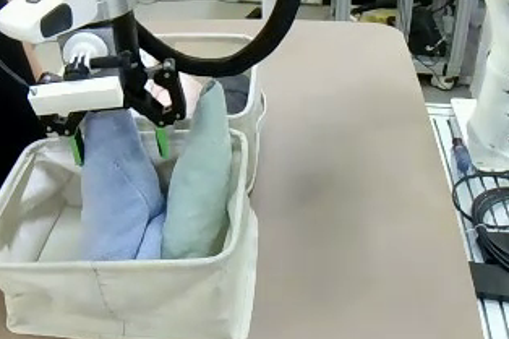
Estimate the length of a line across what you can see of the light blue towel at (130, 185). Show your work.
Real size: about 8.4 cm
Edges: (81, 185), (159, 185)
Apparent size = 159 - 81 = 78 px
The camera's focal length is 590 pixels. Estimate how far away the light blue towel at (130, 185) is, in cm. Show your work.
Depth = focal length * real size / apparent size = 590 * 8.4 / 78 = 63.5 cm
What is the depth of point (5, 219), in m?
0.660
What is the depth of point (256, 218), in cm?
75.8
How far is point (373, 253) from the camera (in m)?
0.709
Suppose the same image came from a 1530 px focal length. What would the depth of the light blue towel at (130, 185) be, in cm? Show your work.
Depth = focal length * real size / apparent size = 1530 * 8.4 / 78 = 164.8 cm
